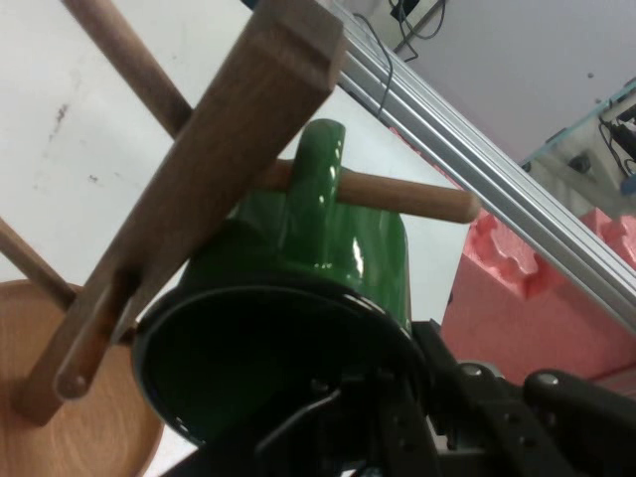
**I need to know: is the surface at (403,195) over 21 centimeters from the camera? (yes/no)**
no

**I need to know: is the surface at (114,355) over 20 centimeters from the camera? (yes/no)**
yes

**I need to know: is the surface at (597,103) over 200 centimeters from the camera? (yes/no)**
no

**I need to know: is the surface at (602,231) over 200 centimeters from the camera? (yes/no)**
no

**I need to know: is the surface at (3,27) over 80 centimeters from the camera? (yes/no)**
no

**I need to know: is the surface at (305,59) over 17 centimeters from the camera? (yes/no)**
no

